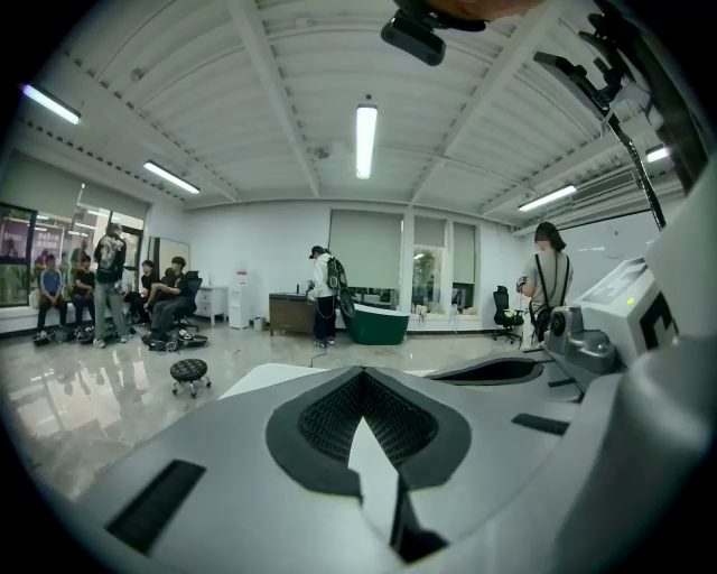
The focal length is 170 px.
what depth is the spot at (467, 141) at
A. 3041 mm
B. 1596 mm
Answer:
B. 1596 mm
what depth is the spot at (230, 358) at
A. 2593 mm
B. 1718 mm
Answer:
B. 1718 mm
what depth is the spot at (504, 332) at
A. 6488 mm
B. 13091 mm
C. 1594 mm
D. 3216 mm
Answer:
D. 3216 mm
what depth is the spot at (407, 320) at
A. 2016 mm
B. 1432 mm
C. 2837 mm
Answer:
C. 2837 mm
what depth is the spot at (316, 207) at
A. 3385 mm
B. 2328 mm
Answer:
A. 3385 mm
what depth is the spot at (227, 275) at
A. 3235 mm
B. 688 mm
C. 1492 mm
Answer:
A. 3235 mm
